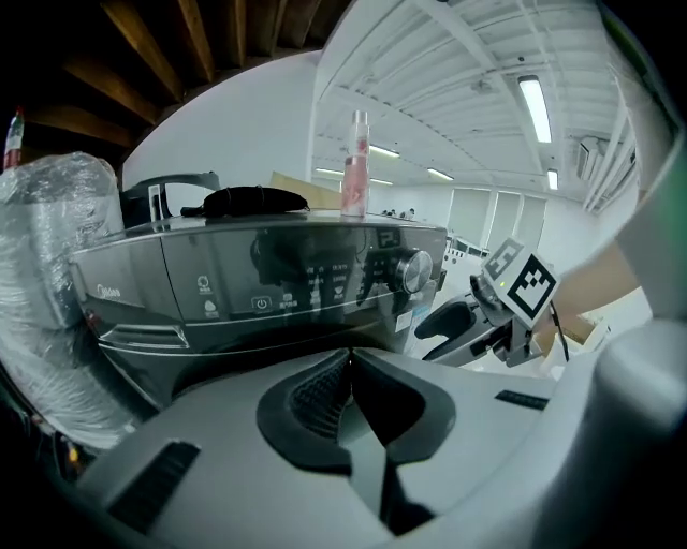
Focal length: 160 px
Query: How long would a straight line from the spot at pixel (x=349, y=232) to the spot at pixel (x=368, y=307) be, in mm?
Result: 104 mm
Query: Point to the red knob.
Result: No red knob in view, so I can't say.
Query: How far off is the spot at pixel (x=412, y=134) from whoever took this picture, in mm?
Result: 2496 mm
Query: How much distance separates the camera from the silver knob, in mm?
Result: 213 mm
